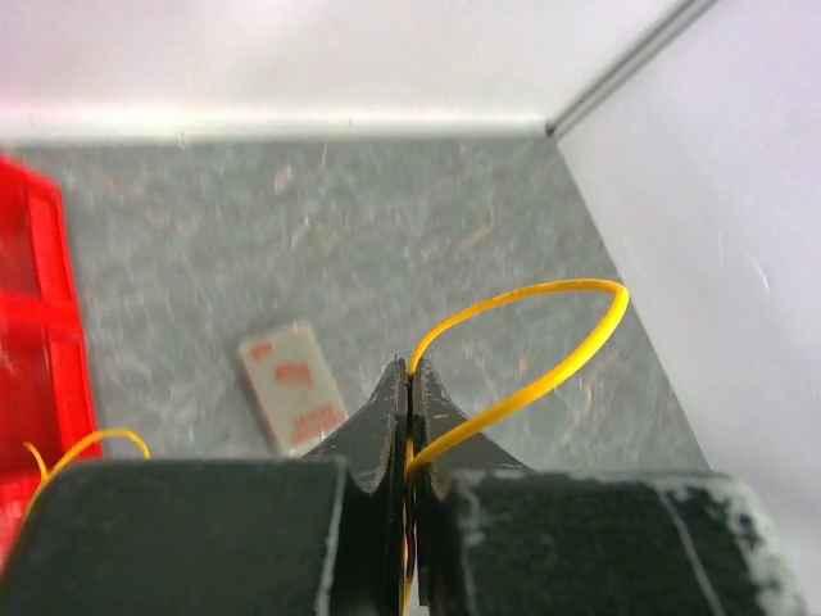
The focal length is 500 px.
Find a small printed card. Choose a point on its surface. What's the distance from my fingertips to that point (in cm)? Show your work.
Where the fingertips would meet: pixel (410, 375), depth ≈ 14.9 cm
Small printed card: pixel (289, 372), depth ≈ 45.3 cm
Ahead = object depth - fingertip depth = 45.3 - 14.9 = 30.4 cm
Right of the fingertips ≈ -11.4 cm
Down from the fingertips ≈ 3.8 cm
Distance = √(ahead² + right² + down²) = √(30.4² + (-11.4)² + 3.8²) = 32.7 cm
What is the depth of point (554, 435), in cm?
61.3
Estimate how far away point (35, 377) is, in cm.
35.8
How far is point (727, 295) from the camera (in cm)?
71.1
